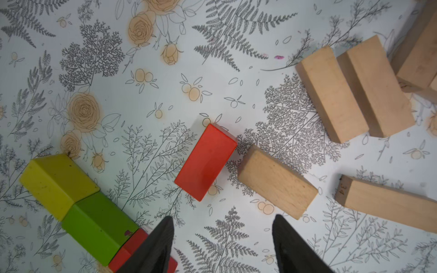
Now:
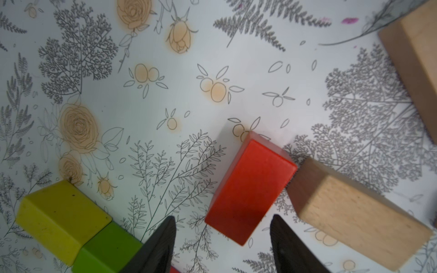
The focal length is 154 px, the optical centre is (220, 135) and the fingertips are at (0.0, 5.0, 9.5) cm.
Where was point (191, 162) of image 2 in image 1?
[170, 144]
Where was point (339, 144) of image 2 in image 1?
[273, 137]
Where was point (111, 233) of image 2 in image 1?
[98, 200]
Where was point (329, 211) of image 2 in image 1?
[255, 175]
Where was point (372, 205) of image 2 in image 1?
[282, 171]
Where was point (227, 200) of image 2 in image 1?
[190, 167]
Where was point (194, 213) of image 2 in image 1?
[169, 186]
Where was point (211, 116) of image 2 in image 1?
[187, 110]
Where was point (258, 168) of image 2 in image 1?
[212, 144]
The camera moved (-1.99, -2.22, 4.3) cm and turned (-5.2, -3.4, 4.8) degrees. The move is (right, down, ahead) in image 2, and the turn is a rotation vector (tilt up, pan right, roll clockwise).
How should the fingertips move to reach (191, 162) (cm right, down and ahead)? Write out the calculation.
Match in image 1: (170, 144)
Lens distortion: small
Corrected for the turn = (170, 144) rotated by (5.2, 3.4, -4.8) degrees = (180, 134)
Parallax in y = 134 - 162 = -28 px
Pixels from centre = 134 - 135 = -1 px
Depth = (focal length × move down - pixels from centre × move ahead) / parallax = (154 × (-2.22) - (-1) × 4.3) / (-28) = (-341.88 - (-4.3)) / (-28) = -337.58 / (-28) = 12.1 cm
Right of the camera = (x - centre x) × depth / focal length = (191 - 220) × 12.1 / 154 = -2.3 cm
Down from the camera = (y - centre y) × depth / focal length = (162 - 135) × 12.1 / 154 = 2.1 cm
From the fingertips = (right, down, depth) - fingertips = (-2.3, 2.1, 12.1) - (0.0, 5.0, 9.5) = (-2.3, -2.9, 2.6) cm
Between the fingers? no
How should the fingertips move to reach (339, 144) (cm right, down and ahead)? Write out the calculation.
Match in image 1: (273, 137)
Lens distortion: small
Corrected for the turn = (273, 137) rotated by (5.2, 3.4, -4.8) degrees = (283, 118)
Parallax in x = 283 - 339 = -56 px
Pixels from centre = 283 - 220 = 63 px
Depth = (focal length × move right - pixels from centre × move ahead) / parallax = (154 × (-1.99) - 63 × 4.3) / (-56) = (-306.46 - 270.9) / (-56) = -577.36 / (-56) = 10.3 cm
Right of the camera = (x - centre x) × depth / focal length = (339 - 220) × 10.3 / 154 = 8.0 cm
Down from the camera = (y - centre y) × depth / focal length = (144 - 135) × 10.3 / 154 = 0.6 cm
From the fingertips = (right, down, depth) - fingertips = (8.0, 0.6, 10.3) - (0.0, 5.0, 9.5) = (8.0, -4.4, 0.8) cm
Between the fingers? no
